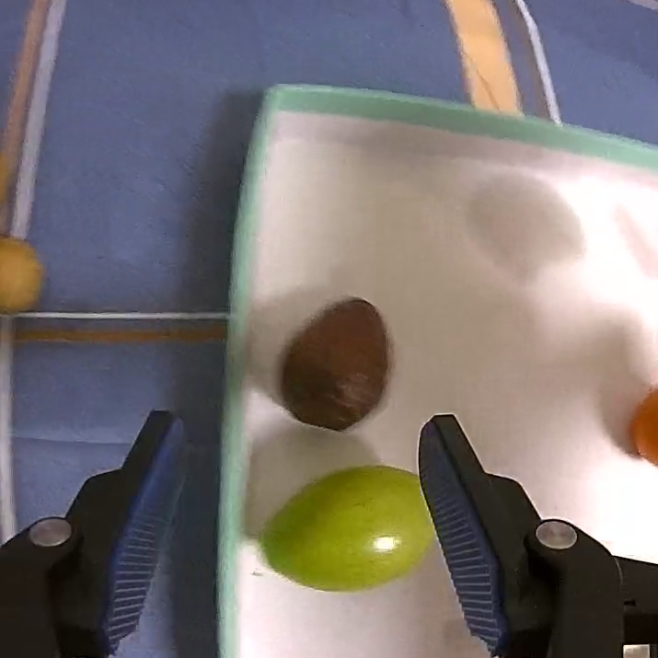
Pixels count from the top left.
How far does the camera sit from the green fruit located at (346,528) in centimetres? Round it.
15

How far does the camera sit from the brown avocado located at (334,361) in centimetres? Round it.
17

how wide would u say the brown avocado located at (334,361) is
(in centimetres) Round it.
4

What's the straight distance from the green fruit located at (346,528) over to the brown avocado located at (334,361) in centimetres? Round it.
5

